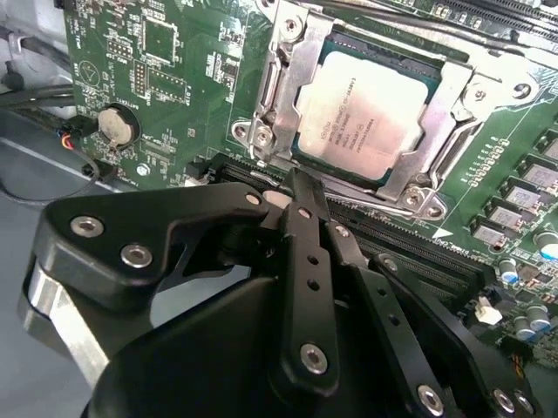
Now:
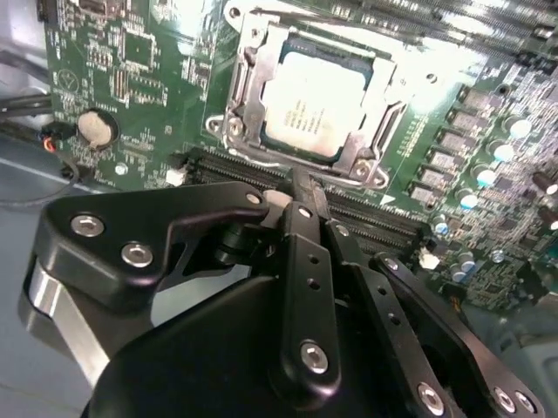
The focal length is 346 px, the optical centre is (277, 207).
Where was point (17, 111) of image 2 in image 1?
[46, 102]
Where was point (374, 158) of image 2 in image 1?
[430, 185]
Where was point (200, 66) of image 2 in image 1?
[226, 63]
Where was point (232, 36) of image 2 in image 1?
[264, 27]
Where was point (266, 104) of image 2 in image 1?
[300, 112]
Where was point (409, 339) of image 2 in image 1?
on the gripper
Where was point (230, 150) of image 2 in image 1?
[257, 161]
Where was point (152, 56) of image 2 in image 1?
[173, 49]
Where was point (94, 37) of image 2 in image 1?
[113, 25]
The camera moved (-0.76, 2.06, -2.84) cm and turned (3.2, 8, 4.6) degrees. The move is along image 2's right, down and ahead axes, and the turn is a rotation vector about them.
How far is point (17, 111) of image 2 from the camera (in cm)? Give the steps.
In image 1: (46, 102)
Lens distortion: small
With the camera's turn undone = (46, 102) rotated by (-3.2, -8, -4.6) degrees = (-35, 135)
Parallax in x = -35 - 17 = -52 px
Pixels from centre = -35 - 277 = -312 px
Depth = (focal length · move right - pixels from centre · move ahead) / parallax = (346 · (-0.76) - (-312) · (-2.84)) / (-52) = (-262.96 - 886.08) / (-52) = -1149.04 / (-52) = 22.1 cm
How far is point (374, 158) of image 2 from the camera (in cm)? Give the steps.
In image 1: (430, 185)
Lens distortion: small
With the camera's turn undone = (430, 185) rotated by (-3.2, -8, -4.6) degrees = (374, 195)
Parallax in y = 195 - 158 = 37 px
Pixels from centre = 195 - 207 = -12 px
Depth = (focal length · move down - pixels from centre · move ahead) / parallax = (346 · 2.06 - (-12) · (-2.84)) / 37 = (712.76 - 34.08) / 37 = 678.68 / 37 = 18.3 cm
